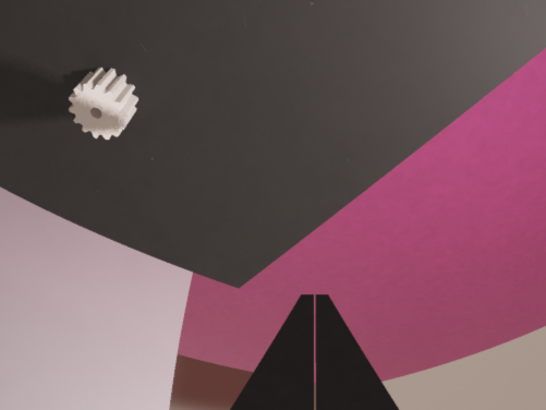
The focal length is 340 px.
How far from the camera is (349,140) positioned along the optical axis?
238 mm

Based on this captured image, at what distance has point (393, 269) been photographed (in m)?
2.109

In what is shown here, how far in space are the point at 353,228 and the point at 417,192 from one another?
0.415 meters

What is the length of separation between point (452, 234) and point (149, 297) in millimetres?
1701

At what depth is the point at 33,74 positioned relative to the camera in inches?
8.20

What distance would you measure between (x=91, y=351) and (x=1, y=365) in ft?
0.597

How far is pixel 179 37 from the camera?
0.188 m

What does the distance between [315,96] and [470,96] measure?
0.105 meters

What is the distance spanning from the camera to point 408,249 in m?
1.914

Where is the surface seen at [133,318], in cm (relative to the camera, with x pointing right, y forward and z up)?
(-28.3, 62.1, -22.2)

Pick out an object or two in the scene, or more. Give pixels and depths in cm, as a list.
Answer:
- gear (107,99): 20.1 cm

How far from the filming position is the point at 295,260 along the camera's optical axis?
2097 mm

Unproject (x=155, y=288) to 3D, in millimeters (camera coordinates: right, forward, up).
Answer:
(-252, 682, -173)

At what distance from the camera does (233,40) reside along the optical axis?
0.618ft

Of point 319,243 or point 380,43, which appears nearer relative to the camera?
point 380,43

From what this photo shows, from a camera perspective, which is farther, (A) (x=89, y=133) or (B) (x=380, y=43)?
(A) (x=89, y=133)

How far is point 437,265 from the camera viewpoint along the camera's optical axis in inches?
80.21
